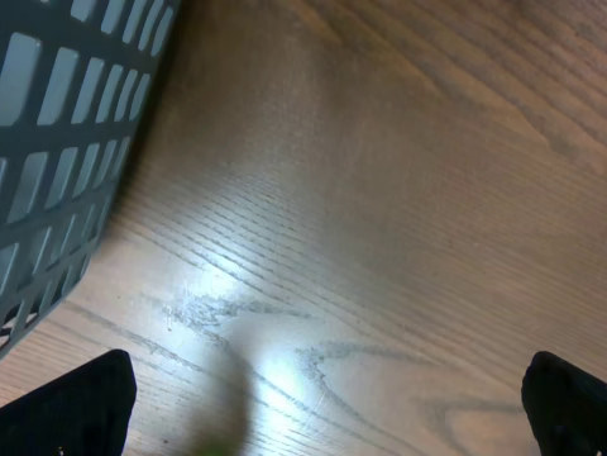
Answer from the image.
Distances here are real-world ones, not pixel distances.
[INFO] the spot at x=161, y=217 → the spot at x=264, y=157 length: 85 millimeters
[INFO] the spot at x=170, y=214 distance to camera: 297 millimeters
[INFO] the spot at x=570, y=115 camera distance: 275 millimeters
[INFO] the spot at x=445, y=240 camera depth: 296 millimeters
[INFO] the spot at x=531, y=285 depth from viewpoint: 303 millimeters
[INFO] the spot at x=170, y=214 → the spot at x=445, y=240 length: 200 millimeters
